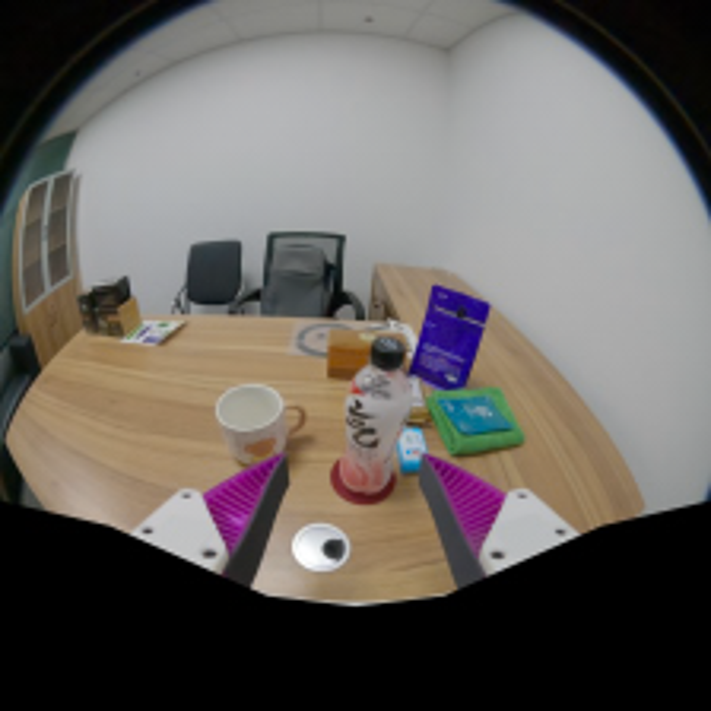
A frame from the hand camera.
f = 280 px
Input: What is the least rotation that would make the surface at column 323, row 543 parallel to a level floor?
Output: 1 degree
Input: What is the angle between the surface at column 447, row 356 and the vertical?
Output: 13 degrees
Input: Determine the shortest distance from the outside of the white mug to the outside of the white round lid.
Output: 10 centimetres
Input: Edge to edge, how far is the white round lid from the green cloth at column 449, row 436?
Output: 21 centimetres
